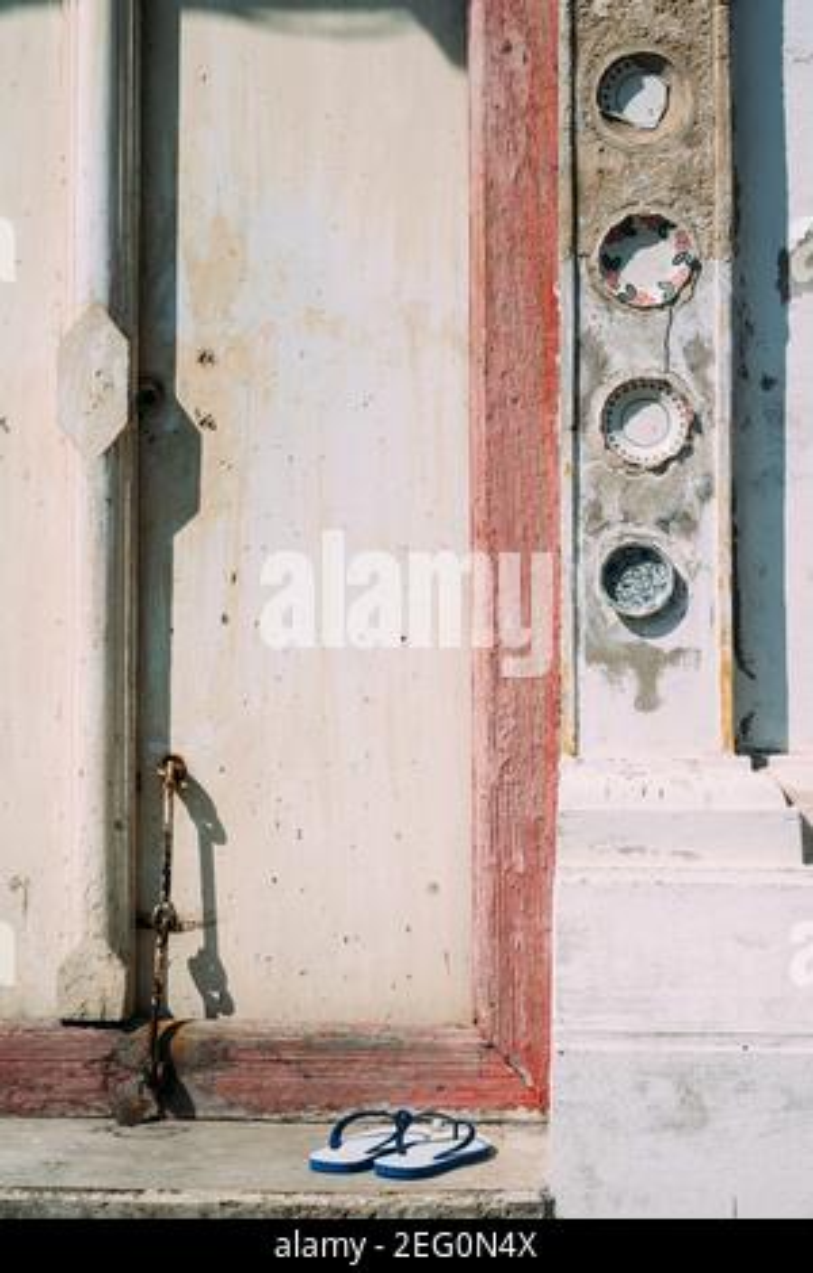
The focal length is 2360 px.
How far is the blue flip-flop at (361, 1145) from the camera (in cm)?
440.2
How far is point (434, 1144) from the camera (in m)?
4.367
